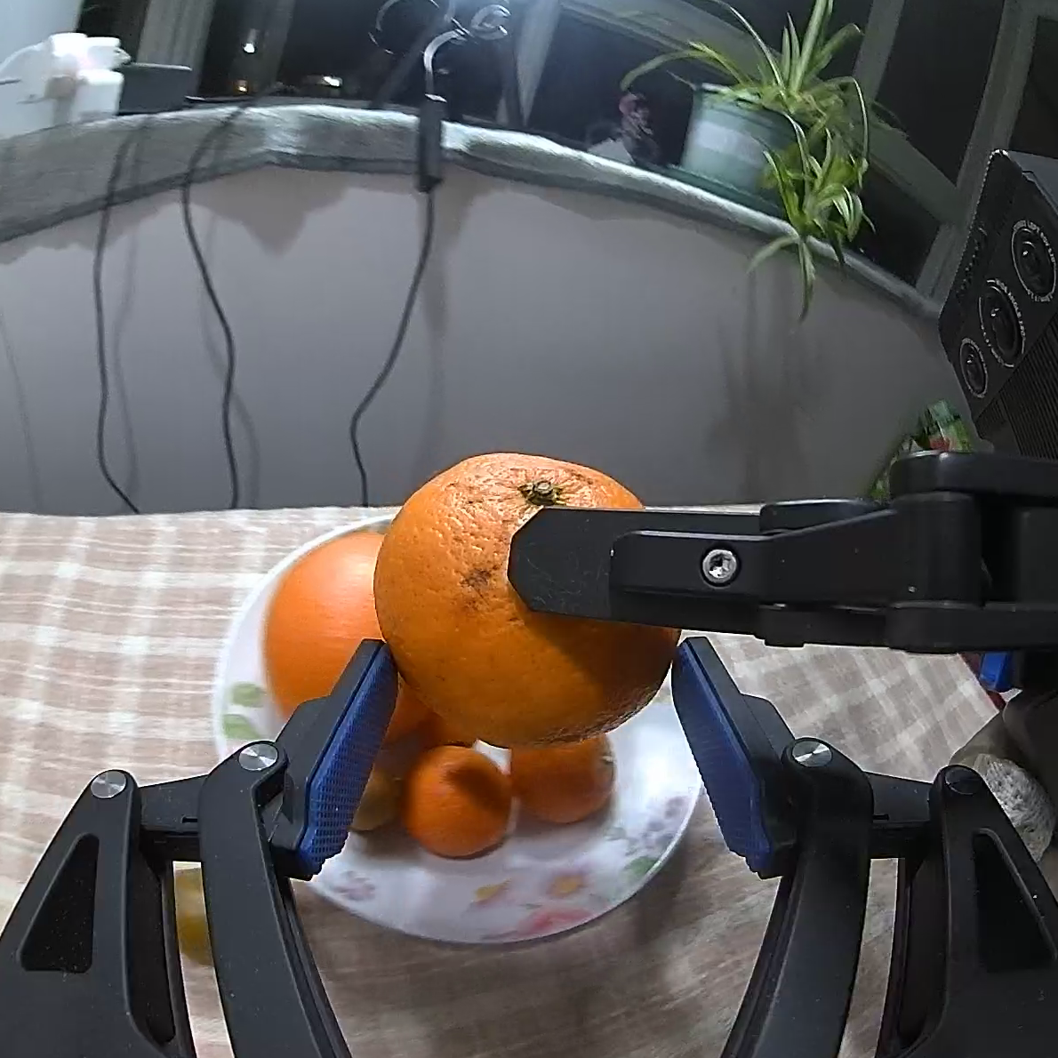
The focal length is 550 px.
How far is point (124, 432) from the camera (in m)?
0.36
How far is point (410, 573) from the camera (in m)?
0.11
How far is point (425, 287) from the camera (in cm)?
38.2
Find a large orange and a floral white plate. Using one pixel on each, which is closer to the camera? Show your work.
Large orange: at (513, 675), depth: about 10.4 cm
Floral white plate: at (548, 879), depth: about 14.3 cm
Compare the depths: 10.4 < 14.3
Answer: large orange
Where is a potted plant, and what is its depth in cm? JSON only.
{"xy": [780, 133], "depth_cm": 38.9}
